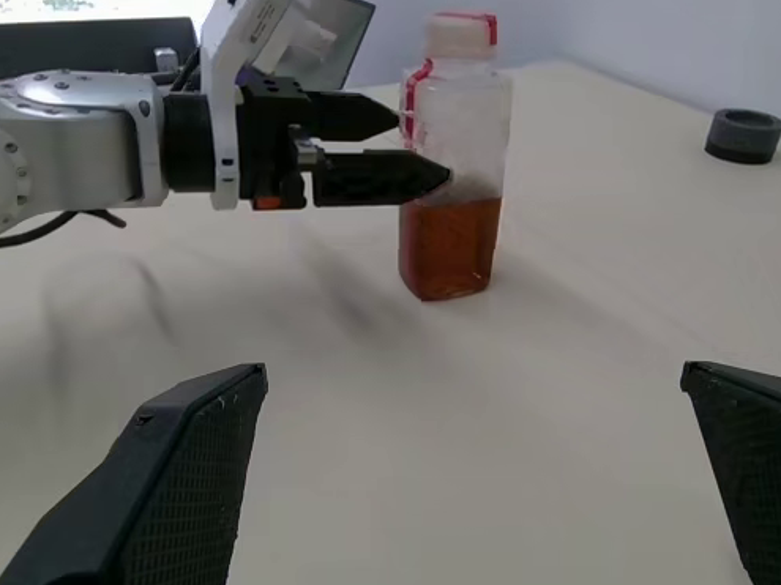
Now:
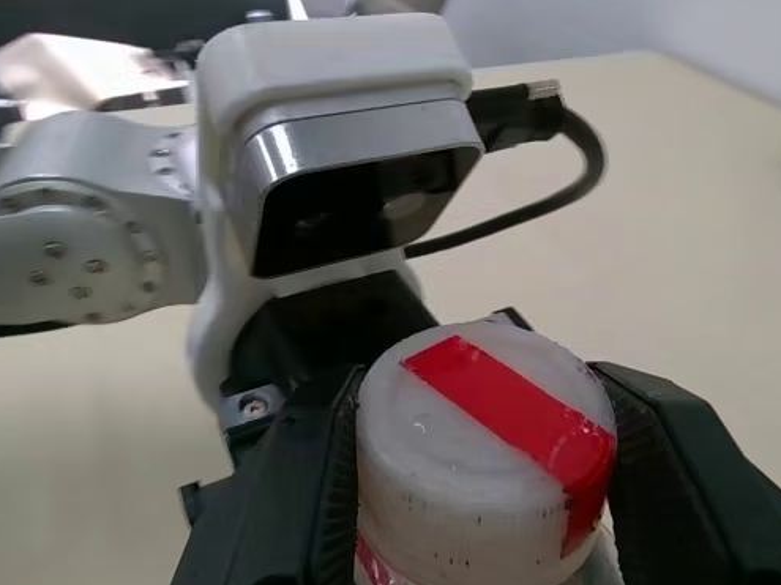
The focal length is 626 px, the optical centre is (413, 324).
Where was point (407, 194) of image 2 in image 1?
moved
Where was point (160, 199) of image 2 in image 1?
moved
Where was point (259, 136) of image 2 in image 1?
moved
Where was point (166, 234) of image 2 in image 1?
moved
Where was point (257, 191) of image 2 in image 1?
moved
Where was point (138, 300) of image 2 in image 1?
moved
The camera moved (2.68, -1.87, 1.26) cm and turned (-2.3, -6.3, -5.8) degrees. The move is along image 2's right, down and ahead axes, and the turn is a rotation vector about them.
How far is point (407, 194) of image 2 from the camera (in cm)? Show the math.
In image 1: it moved, so can't triangulate
Depth by eye: about 11.8 cm
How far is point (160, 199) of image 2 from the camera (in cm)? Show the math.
In image 1: it moved, so can't triangulate
Depth by eye: about 17.7 cm
